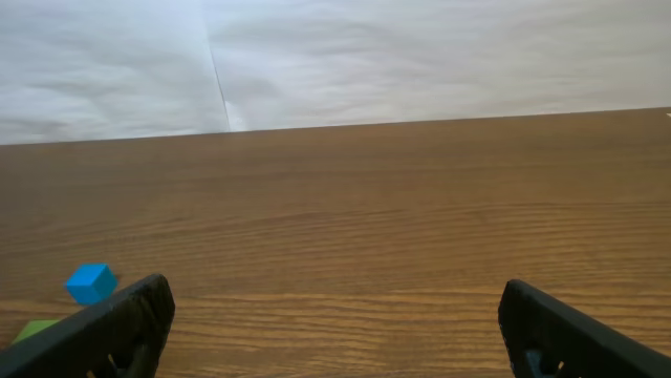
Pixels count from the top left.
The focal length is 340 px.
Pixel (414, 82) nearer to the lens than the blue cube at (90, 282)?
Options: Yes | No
No
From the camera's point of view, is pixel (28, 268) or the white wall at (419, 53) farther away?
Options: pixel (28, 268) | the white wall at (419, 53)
the white wall at (419, 53)
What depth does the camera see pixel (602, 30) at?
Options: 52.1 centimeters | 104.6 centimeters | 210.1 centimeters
52.1 centimeters
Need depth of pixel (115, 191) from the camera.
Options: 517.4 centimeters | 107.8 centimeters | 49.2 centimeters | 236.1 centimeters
49.2 centimeters
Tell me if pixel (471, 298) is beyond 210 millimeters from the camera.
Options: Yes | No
Yes
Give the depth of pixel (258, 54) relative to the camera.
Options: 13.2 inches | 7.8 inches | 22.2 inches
22.2 inches
